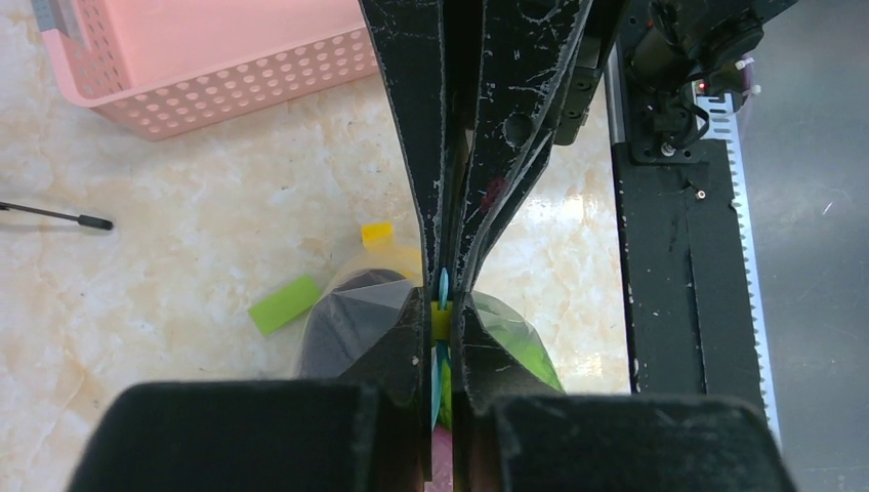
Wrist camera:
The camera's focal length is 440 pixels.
- Left or right of the claw is the green block at [285, 303]? Format: JSON
- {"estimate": "left"}
- How far forward until the jaws are level with the green block at [285, 303]? Report lengths in inches. A rough figure will do. Format: JSON
- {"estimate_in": 4}
